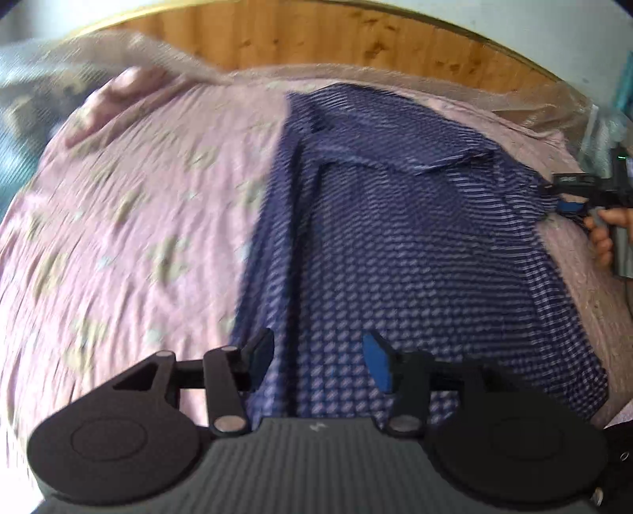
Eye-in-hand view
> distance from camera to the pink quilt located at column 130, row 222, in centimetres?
31.2 cm.
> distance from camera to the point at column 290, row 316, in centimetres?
25.2 cm.
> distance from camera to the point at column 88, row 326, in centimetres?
23.0 cm.
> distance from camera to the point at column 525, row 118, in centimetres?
60.1 cm.
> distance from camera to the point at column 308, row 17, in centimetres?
45.0 cm.
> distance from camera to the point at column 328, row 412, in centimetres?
20.7 cm.
